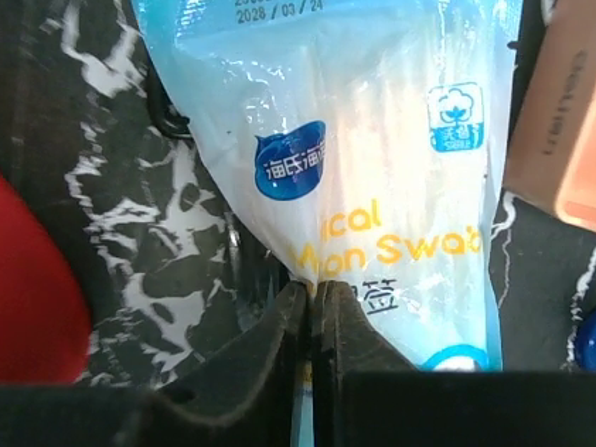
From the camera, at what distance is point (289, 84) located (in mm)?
123

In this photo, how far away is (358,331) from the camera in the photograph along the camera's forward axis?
0.333 feet

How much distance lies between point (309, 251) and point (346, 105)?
1.44 inches

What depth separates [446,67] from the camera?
0.130 m

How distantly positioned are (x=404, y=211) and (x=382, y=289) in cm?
2.4

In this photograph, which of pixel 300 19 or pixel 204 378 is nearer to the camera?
pixel 204 378

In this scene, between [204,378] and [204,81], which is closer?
[204,378]

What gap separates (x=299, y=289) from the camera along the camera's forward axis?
135 millimetres

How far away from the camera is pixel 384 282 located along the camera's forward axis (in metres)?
0.152

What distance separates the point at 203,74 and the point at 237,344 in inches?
2.31

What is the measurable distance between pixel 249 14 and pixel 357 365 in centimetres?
7.6

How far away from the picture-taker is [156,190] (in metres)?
0.188

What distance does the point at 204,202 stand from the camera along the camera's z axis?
18.9cm

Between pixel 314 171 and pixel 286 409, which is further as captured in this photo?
pixel 314 171

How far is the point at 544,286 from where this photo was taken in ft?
0.665

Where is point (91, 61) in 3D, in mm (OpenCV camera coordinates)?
(-63, -50, 176)

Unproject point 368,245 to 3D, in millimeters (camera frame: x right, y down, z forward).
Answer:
(19, 6, 144)

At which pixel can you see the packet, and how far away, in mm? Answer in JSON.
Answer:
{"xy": [343, 125], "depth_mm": 130}
